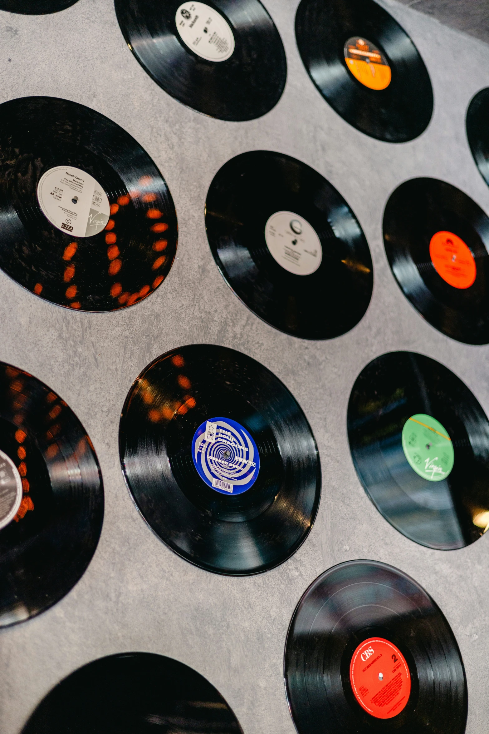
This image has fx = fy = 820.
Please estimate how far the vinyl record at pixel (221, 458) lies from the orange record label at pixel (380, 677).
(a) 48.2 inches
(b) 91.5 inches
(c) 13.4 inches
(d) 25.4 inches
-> c
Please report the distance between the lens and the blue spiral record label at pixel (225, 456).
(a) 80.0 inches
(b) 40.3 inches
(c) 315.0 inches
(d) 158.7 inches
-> b
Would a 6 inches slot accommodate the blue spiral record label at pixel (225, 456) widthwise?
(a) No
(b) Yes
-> b
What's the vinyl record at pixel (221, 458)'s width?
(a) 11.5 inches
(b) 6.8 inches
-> a
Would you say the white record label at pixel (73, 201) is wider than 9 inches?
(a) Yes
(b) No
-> b
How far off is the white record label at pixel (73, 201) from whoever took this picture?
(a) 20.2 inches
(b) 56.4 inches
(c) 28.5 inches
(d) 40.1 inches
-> d
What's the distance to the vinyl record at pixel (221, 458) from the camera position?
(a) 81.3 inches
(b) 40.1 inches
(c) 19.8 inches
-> b
